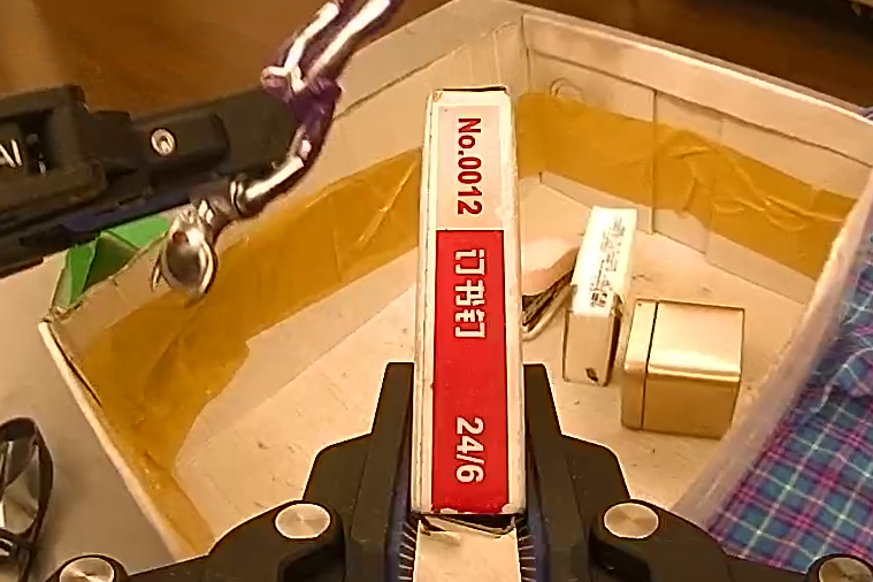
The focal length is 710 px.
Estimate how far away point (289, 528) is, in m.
0.076
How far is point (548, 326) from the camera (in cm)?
37.2
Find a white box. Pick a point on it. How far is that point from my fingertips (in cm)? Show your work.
Where the fingertips would meet: at (466, 397), depth ~ 12.9 cm
White box: at (606, 259), depth ~ 32.9 cm
Forward = object depth - fingertip depth = 32.9 - 12.9 = 20.0 cm
Right of the fingertips ~ 6.8 cm
Down from the fingertips ~ -0.9 cm
Straight-line distance = sqrt(forward**2 + right**2 + down**2) = sqrt(20.0**2 + 6.8**2 + (-0.9)**2) = 21.1 cm
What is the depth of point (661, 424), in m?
0.301
